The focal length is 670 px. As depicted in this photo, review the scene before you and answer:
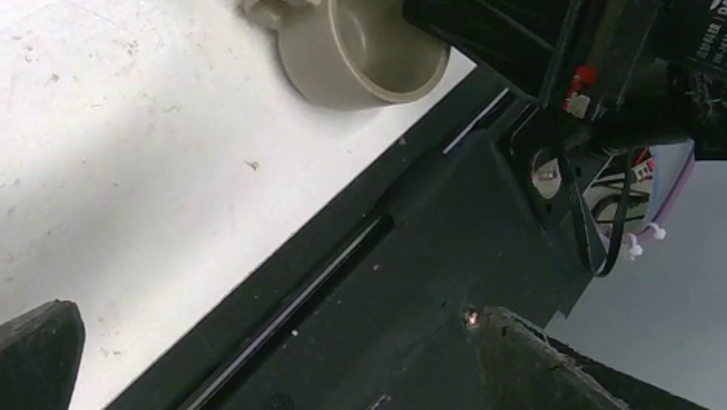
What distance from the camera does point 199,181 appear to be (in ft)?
0.910

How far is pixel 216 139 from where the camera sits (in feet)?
0.930

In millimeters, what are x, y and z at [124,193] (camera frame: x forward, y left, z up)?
(256, 94, 5)

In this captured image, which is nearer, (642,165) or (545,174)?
(545,174)

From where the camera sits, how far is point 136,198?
259 millimetres

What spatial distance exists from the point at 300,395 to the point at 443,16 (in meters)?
0.179

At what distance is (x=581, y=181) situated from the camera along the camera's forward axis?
449 millimetres

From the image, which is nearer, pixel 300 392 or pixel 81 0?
pixel 81 0

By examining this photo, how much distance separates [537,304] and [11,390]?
35.8 centimetres

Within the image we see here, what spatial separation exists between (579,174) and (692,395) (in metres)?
0.240

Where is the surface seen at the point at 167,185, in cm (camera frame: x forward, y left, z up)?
(26.8, 8.0, 0.8)

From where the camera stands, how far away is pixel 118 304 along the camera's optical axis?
252 millimetres

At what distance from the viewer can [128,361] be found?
254 mm

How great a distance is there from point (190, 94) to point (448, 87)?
0.520ft

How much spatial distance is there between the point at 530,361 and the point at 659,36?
15.4 cm

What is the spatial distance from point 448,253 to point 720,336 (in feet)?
1.131

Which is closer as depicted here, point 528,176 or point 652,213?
point 528,176

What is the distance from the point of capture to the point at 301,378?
1.011 feet

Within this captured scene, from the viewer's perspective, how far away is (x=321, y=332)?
317 millimetres

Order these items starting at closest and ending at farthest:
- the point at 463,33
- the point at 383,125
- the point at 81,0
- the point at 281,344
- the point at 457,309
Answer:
the point at 81,0 → the point at 463,33 → the point at 281,344 → the point at 383,125 → the point at 457,309

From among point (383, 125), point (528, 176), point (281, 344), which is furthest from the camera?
point (528, 176)

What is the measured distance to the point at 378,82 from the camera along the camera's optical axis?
308mm

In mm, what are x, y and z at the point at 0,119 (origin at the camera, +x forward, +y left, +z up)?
(227, 129, 31)
